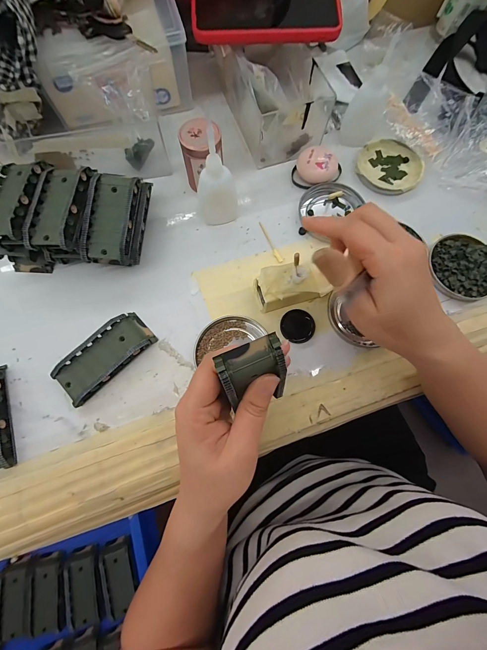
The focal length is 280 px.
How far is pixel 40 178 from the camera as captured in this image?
281 millimetres

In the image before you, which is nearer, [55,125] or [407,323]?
[407,323]

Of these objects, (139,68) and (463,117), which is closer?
(139,68)

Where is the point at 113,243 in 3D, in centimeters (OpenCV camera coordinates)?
(-12.8, -8.0, 27.9)

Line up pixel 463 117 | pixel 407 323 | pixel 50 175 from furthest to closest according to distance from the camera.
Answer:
1. pixel 463 117
2. pixel 50 175
3. pixel 407 323

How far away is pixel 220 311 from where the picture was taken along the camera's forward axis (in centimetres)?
31.1

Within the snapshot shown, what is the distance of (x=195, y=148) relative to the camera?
299mm

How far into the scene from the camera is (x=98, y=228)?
11.06 inches

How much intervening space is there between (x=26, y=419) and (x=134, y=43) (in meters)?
0.405

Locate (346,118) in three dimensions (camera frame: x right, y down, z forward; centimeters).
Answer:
(13.0, -26.0, 35.6)

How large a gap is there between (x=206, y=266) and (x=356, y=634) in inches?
12.33

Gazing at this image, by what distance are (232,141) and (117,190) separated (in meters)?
0.181

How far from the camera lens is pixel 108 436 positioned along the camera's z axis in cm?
27.2

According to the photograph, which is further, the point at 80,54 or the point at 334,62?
the point at 334,62

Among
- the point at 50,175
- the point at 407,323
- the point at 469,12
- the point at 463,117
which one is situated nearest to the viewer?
the point at 407,323

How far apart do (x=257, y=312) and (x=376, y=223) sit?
0.143m

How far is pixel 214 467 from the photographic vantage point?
0.187 m

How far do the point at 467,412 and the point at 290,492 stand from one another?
202 millimetres

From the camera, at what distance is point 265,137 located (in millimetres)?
329

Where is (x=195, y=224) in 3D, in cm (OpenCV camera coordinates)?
(-5.8, -12.1, 34.1)

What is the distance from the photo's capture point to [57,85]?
0.323 metres

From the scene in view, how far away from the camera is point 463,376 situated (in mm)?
233

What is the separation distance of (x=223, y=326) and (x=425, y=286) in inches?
7.19
